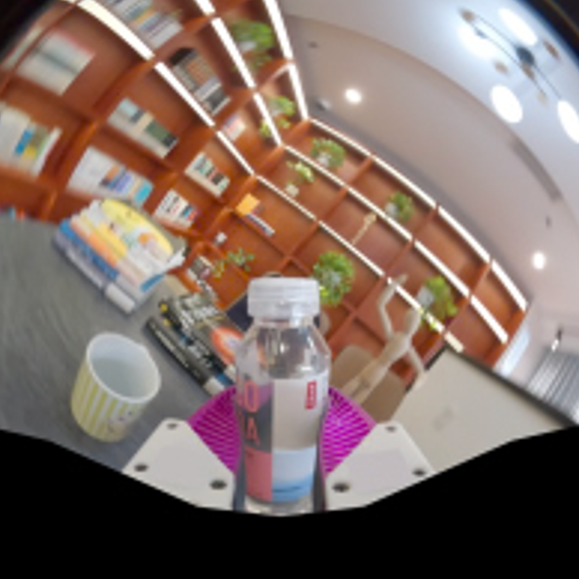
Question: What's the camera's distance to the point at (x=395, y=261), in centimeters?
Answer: It's 218.2 centimeters away.

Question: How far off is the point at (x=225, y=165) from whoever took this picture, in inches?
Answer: It's roughly 85.1 inches from the lens.

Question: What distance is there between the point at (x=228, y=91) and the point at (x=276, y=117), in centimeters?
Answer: 55.1 centimeters

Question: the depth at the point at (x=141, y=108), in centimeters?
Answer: I'd estimate 110.4 centimeters.

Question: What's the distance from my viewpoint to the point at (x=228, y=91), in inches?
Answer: Around 61.6 inches.

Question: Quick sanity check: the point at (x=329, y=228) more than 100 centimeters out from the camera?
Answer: yes

